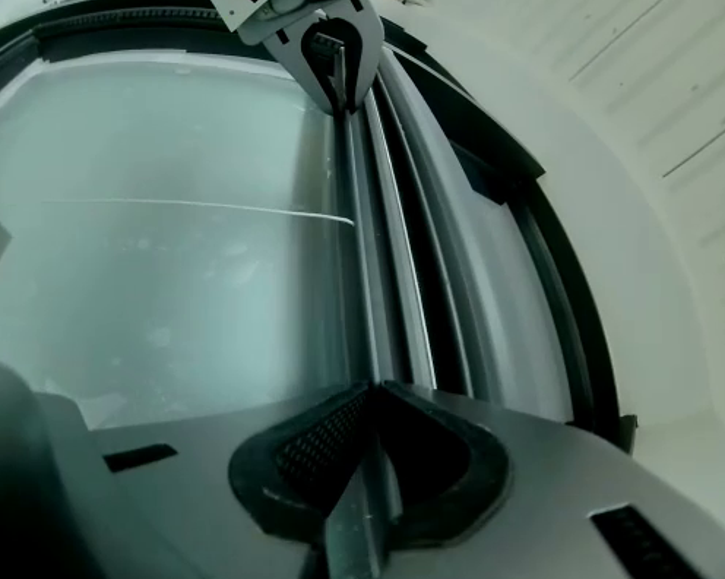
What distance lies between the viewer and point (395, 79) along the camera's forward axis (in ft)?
0.615

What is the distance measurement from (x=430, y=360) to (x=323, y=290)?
10.8 centimetres

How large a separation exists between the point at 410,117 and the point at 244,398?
0.856ft

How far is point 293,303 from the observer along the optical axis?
0.174 metres

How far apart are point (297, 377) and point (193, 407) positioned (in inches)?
2.95

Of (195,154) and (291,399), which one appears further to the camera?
(195,154)

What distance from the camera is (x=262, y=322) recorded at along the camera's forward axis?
0.159 meters

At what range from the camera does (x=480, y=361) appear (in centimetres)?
10.4

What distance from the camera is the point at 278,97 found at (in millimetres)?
260

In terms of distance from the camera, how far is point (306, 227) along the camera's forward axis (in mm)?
204

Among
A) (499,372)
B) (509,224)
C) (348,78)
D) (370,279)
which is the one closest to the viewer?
(499,372)

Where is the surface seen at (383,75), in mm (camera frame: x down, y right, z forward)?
(-263, 24, 201)

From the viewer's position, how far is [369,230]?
142 mm

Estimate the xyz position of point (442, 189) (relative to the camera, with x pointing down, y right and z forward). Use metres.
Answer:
(-0.068, 0.054, 0.134)

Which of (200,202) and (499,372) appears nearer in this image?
(499,372)

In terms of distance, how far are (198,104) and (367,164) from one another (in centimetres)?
26.4

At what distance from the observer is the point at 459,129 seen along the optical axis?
0.469 m
